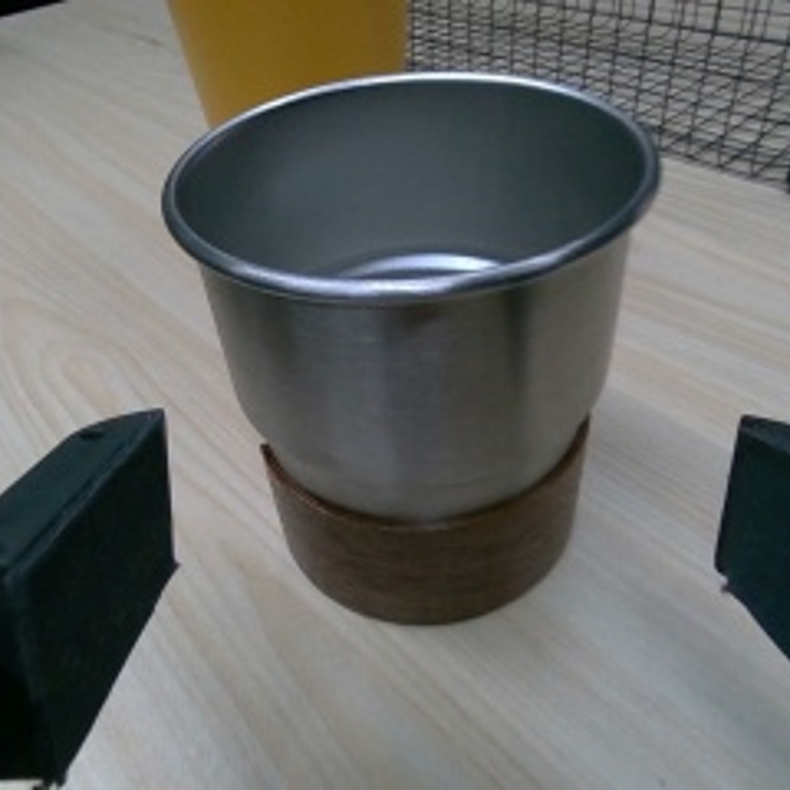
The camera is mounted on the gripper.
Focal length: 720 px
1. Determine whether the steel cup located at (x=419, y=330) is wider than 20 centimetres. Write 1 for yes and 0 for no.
0
